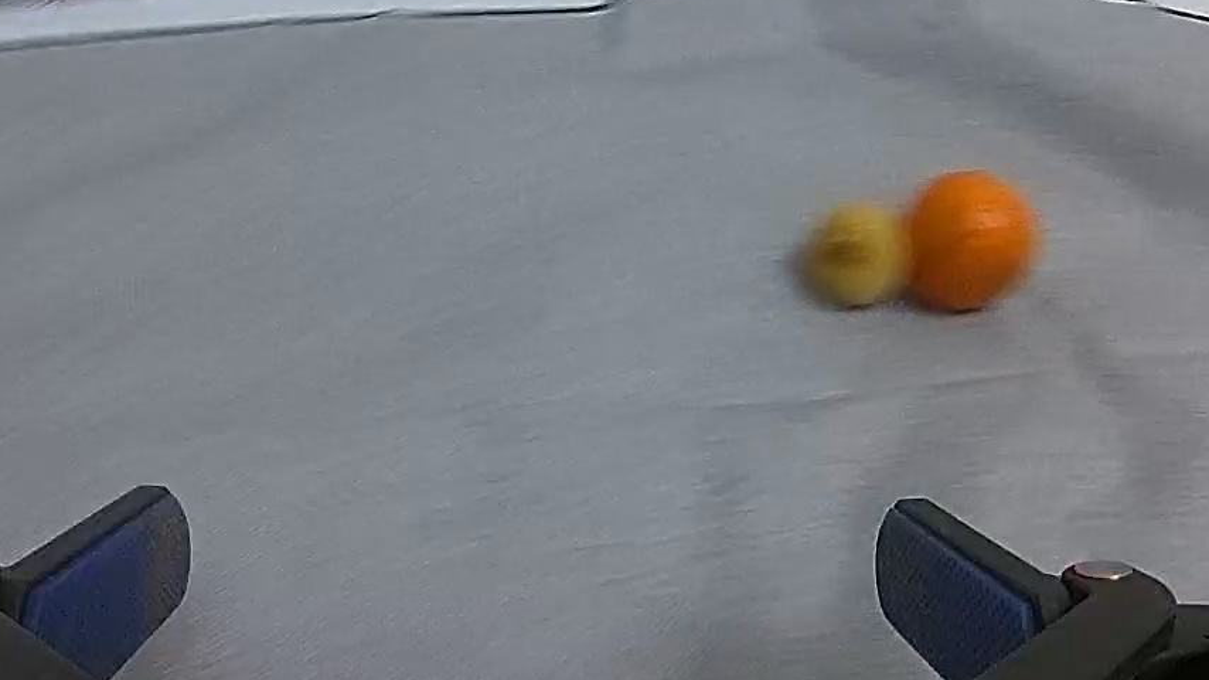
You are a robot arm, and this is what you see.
Please tell me the depth of the small yellow fruit at (857,255) as seen from the camera. Answer in a sentence. -> I'd say 25.8 centimetres.
Can you estimate how wide the small yellow fruit at (857,255) actually is? Tell me briefly. -> Something like 2.9 centimetres.
